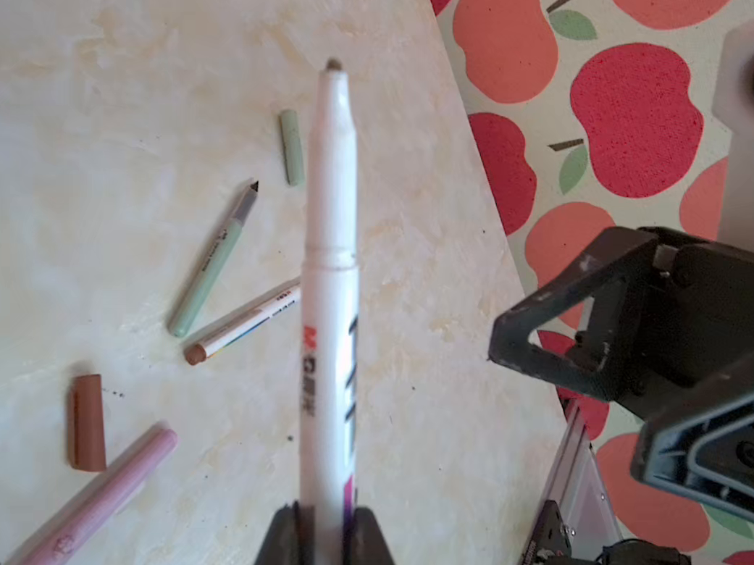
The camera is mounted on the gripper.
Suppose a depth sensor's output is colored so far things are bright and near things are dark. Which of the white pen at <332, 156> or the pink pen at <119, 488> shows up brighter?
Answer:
The pink pen.
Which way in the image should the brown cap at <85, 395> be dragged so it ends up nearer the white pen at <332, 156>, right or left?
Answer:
Right.
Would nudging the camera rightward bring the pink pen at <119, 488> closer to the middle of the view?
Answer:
No.
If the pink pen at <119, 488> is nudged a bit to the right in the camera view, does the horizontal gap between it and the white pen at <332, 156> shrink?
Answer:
Yes.
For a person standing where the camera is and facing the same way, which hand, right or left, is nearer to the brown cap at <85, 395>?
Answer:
Left.
